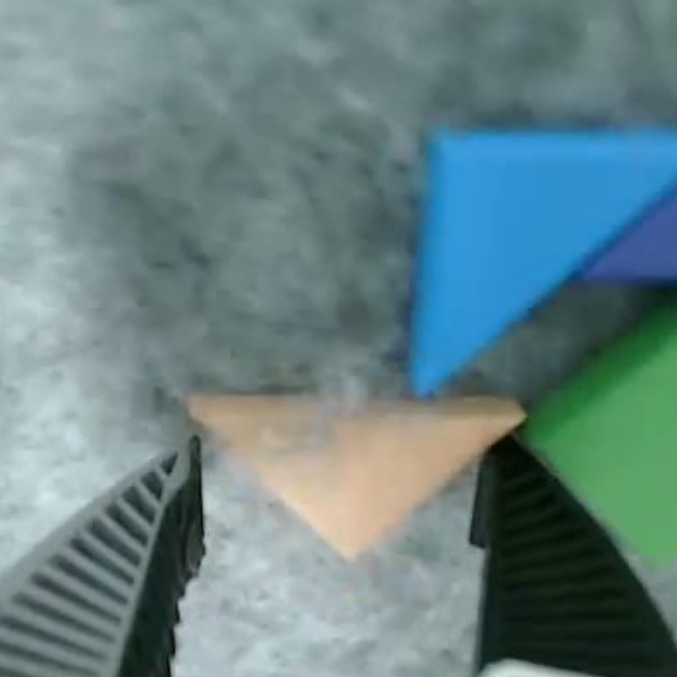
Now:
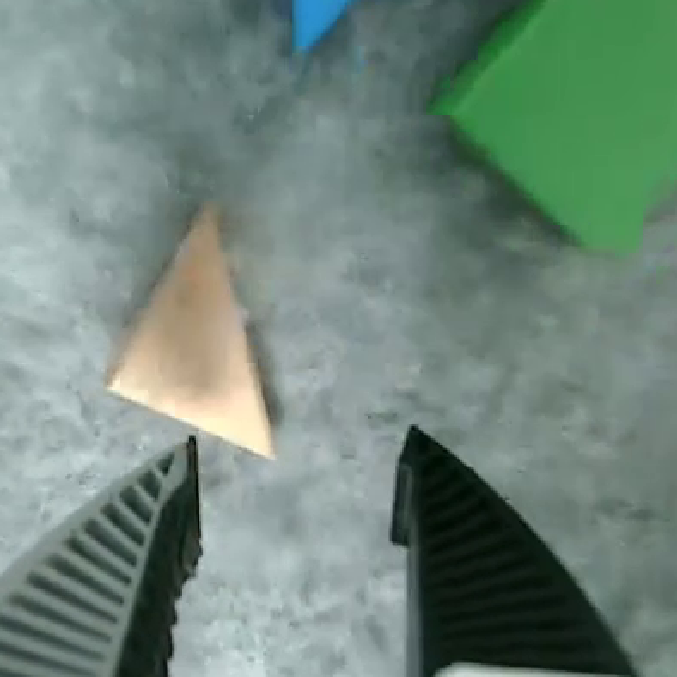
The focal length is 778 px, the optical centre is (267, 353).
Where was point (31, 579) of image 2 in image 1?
on the gripper
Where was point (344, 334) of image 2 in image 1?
[391, 602]
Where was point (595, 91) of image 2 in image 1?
[675, 441]
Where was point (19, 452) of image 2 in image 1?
hidden
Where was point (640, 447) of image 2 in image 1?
out of view
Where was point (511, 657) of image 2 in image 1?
on the gripper
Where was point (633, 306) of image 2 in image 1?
[675, 601]
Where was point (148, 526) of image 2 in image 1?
on the gripper
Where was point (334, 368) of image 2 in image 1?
[376, 630]
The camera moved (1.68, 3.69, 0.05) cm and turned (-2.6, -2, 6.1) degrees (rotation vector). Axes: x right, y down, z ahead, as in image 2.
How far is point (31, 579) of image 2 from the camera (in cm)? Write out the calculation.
Match in image 1: it moves with the camera, so can't triangulate
Estimated depth ≈ 9.3 cm
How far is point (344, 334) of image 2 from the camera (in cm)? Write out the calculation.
Match in image 1: (391, 602)
Lens distortion: small
With the camera's turn undone = (391, 602) rotated by (2.6, 2, -6.1) degrees = (441, 549)
Disparity in y = 549 − 334 = 215 px
Pixels from centre = 549 − 353 = 196 px
Depth = (focal length × move down − pixels from centre × move ahead) ÷ disparity = (778 × 3.69 − 196 × 0.05) ÷ 215 = (2870.82 − 9.8) ÷ 215 = 2861.02 ÷ 215 = 13.3 cm
